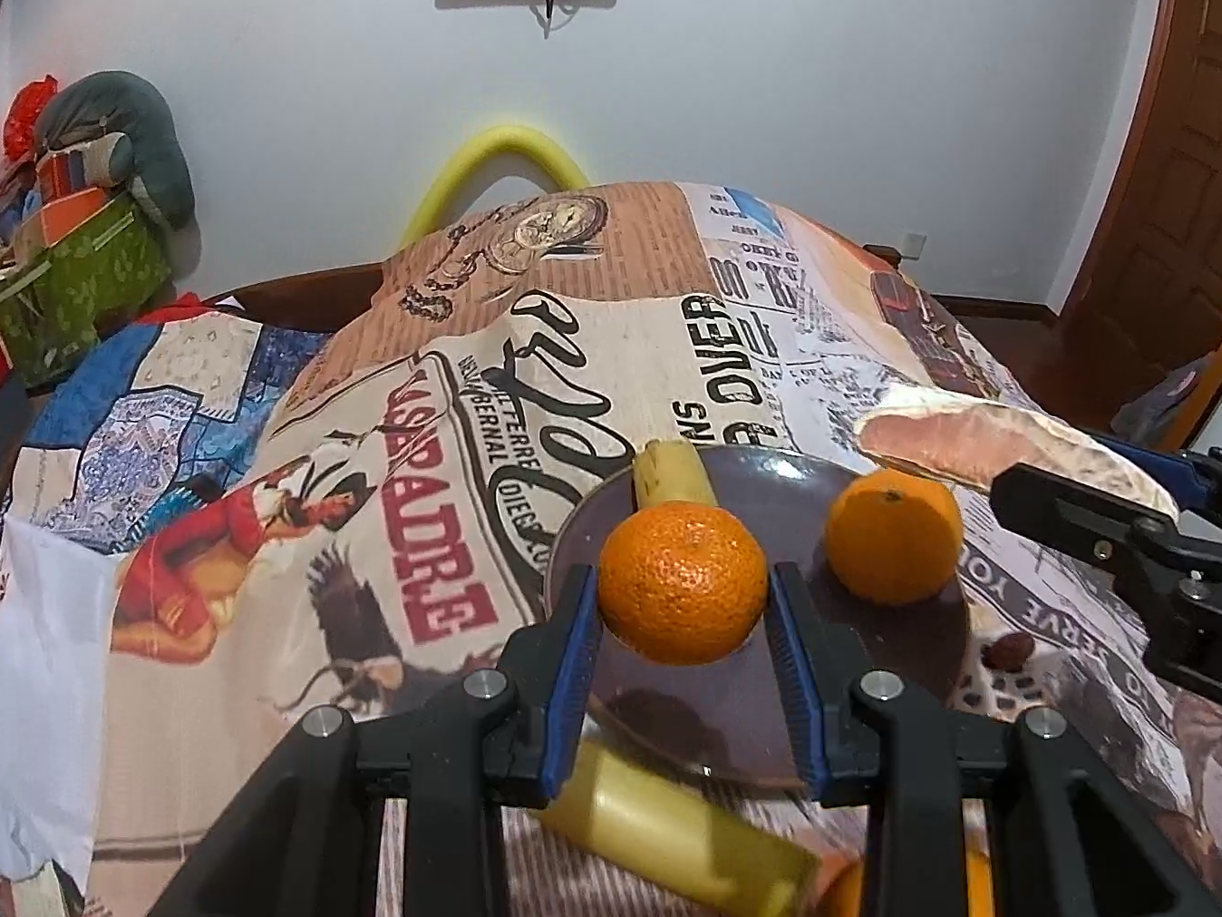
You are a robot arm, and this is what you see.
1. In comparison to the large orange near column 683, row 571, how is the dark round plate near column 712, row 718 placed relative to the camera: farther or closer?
farther
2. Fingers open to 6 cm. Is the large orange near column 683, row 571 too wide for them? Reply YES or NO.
NO
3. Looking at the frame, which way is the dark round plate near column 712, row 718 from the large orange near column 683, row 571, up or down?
down
